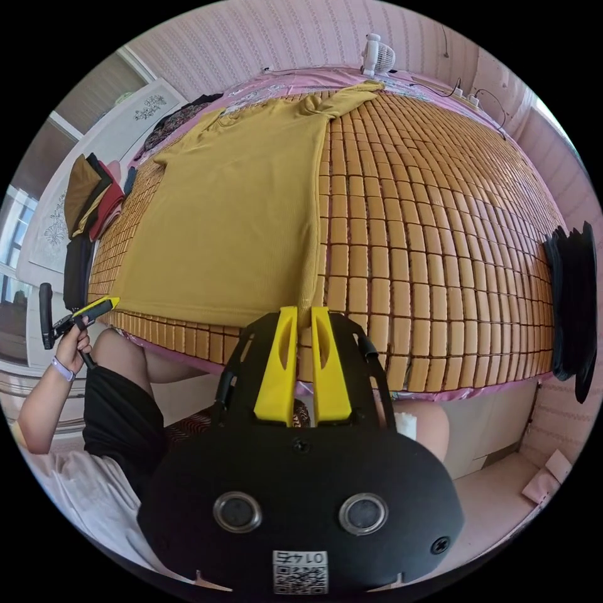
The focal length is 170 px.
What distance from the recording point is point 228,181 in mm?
247

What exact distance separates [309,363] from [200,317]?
160 millimetres

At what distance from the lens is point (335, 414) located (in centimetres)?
5.7

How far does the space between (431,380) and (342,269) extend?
16.8 cm

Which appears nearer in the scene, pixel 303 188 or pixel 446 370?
pixel 446 370

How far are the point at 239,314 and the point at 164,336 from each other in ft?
0.534

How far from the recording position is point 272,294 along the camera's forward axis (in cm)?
20.0

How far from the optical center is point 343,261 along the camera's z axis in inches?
7.87

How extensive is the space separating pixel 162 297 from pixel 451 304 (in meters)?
0.425

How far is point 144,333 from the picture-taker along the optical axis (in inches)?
10.09

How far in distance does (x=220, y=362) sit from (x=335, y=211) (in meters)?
0.250

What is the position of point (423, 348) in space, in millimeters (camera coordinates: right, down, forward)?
(138, 47, 164)

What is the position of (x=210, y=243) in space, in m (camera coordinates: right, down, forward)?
(-0.135, -0.093, 0.231)

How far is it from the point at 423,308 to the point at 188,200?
422mm

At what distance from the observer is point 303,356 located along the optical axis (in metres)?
0.184

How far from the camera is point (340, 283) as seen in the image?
19.6 centimetres

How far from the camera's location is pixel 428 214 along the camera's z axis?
186mm

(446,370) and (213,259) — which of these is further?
(213,259)

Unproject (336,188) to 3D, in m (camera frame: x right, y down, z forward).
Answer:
(0.053, -0.171, 0.219)

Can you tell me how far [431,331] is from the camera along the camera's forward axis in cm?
16.6
